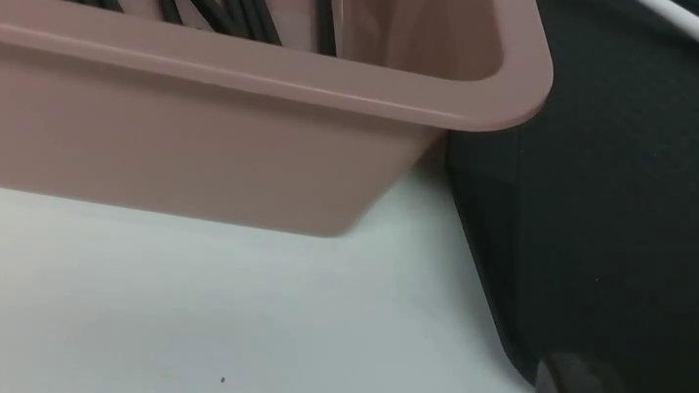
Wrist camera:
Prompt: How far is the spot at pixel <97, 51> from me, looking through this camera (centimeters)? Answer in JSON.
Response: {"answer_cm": 22.2}

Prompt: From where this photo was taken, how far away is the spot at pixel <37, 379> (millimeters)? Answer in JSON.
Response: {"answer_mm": 265}

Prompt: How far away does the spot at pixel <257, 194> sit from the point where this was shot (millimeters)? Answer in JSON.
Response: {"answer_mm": 301}

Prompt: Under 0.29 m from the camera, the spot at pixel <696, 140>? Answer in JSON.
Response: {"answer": false}

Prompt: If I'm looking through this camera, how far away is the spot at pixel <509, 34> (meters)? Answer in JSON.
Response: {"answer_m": 0.269}

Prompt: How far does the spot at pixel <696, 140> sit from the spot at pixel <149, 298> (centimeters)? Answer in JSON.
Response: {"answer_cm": 26.7}

